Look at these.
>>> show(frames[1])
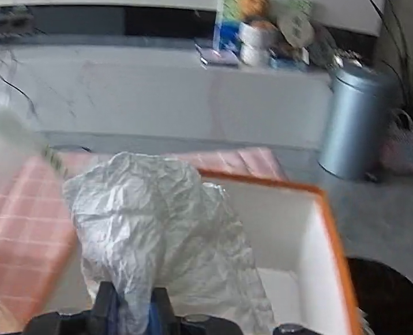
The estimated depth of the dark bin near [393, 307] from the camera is 747 millimeters.
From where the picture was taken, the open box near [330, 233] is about 370 millimeters away.
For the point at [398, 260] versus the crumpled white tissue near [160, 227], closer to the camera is the crumpled white tissue near [160, 227].
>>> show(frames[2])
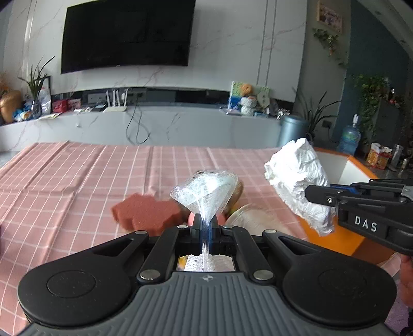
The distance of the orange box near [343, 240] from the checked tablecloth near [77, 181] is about 554 millimeters.
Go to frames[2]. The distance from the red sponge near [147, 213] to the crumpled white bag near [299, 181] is 214 millimeters.
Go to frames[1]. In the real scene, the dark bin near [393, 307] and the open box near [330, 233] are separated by 500 millimeters, point to point.
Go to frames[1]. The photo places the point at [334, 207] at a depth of 1431 millimeters.
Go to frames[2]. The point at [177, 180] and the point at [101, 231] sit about 219 millimeters from each other.
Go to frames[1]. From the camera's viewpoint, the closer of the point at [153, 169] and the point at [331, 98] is the point at [153, 169].
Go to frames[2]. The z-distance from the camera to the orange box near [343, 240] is 225 millimeters.
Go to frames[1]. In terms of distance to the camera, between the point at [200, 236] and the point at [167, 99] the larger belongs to the point at [167, 99].
